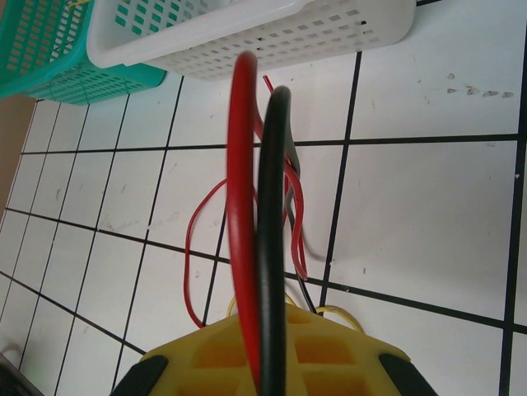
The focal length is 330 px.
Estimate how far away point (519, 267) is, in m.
0.165
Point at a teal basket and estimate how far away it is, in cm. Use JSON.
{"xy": [49, 49], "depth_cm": 45.6}
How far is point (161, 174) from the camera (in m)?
0.342
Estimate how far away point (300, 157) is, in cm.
25.1
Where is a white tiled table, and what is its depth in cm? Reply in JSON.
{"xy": [412, 206], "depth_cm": 19.9}
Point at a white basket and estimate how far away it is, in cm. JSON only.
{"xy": [247, 36], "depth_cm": 21.4}
